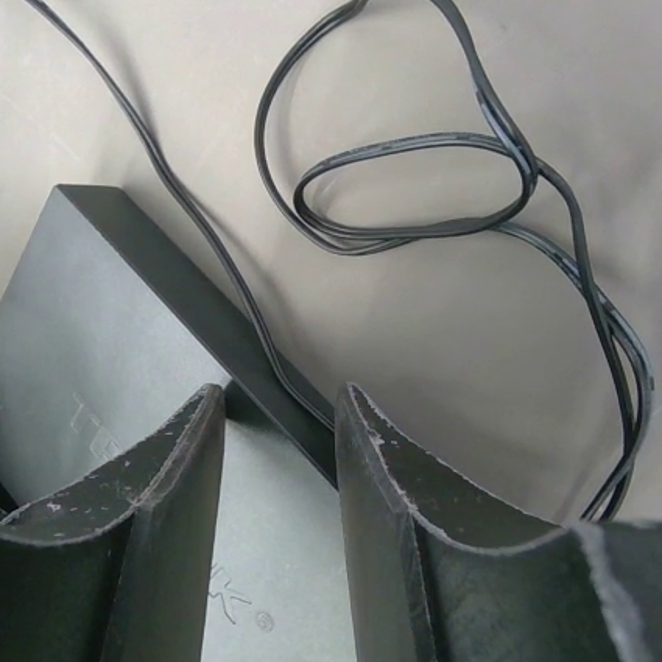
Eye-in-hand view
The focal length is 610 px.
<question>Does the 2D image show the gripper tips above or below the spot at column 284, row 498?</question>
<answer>Above.</answer>
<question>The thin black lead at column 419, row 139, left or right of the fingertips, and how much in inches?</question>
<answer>Right: 1.3 inches.</answer>
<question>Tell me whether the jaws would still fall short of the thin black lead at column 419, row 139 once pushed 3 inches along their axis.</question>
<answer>Nope.</answer>
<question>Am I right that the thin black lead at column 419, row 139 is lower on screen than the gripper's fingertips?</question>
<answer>Nope.</answer>
